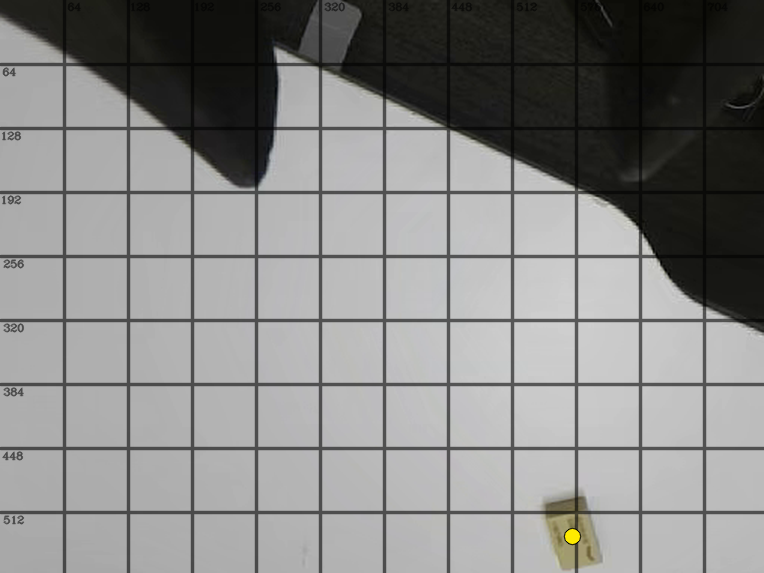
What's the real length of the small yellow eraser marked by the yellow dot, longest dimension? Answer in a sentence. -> End to end, the small yellow eraser marked by the yellow dot spans about 35 millimeters.
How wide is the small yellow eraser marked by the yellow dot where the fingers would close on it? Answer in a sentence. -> The small yellow eraser marked by the yellow dot is roughly 22 millimeters across.
